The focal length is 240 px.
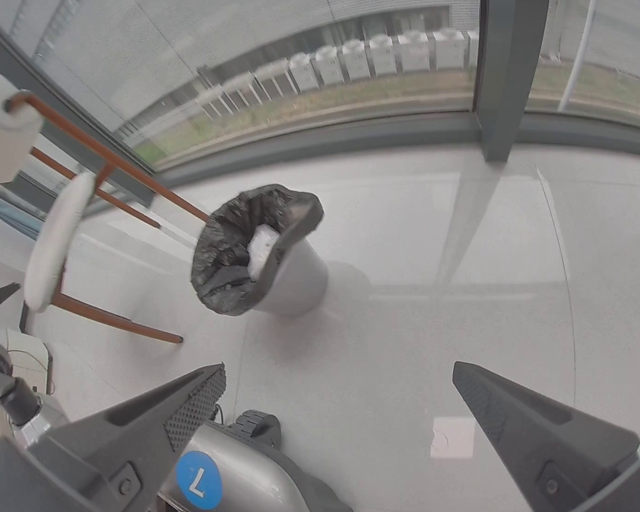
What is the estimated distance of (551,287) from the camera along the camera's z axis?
39.2cm

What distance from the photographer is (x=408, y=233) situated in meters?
0.567

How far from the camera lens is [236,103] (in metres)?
0.708

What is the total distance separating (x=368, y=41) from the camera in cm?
46.9

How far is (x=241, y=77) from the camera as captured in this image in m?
0.611

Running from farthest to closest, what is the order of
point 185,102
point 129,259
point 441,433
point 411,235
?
point 129,259, point 185,102, point 411,235, point 441,433

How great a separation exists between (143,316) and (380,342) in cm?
87.7

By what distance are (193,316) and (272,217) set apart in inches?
18.58

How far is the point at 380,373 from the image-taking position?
0.476 metres

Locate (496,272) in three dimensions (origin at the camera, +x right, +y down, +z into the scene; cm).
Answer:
(39.4, 4.0, 45.5)

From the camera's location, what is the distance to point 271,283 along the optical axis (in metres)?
0.388

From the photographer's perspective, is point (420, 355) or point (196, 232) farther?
point (196, 232)

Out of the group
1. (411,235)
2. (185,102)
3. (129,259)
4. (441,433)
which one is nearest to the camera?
(441,433)

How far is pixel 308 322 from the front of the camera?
579 millimetres

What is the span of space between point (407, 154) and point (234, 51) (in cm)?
58.3

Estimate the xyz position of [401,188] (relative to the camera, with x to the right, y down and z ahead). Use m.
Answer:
(0.221, -0.183, 0.619)

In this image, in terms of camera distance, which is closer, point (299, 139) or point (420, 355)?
point (420, 355)

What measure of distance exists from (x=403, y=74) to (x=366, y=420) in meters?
0.865

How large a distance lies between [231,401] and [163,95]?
39.42 inches

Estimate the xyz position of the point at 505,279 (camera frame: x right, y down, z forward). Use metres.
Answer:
(0.409, 0.054, 0.443)

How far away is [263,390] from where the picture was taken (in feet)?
1.812

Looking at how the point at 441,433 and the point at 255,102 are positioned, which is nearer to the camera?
the point at 441,433

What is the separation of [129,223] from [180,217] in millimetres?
497
